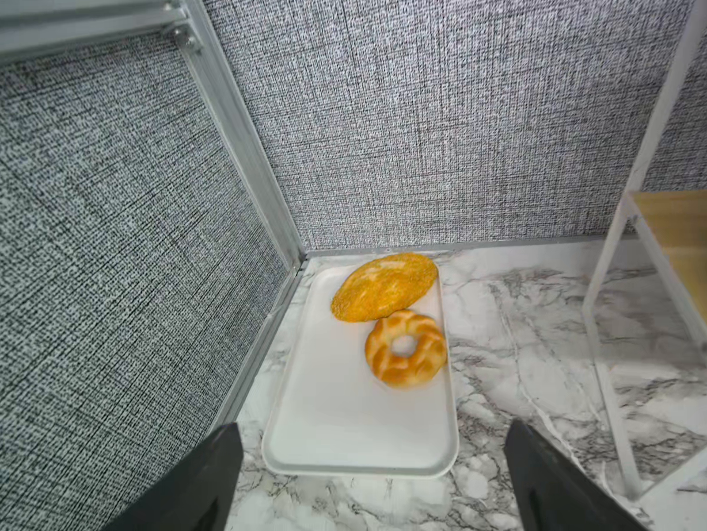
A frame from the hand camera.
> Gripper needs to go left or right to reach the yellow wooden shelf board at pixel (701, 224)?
Right.
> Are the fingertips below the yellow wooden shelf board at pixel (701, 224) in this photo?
Yes.
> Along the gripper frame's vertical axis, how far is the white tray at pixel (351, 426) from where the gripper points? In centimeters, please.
20.9 cm down.
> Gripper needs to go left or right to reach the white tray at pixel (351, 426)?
Left.
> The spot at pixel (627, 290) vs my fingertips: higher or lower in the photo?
Higher.
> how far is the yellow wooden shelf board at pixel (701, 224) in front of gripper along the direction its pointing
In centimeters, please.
15.7 cm.
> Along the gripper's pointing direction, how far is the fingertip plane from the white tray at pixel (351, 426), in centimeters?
16.0 cm.
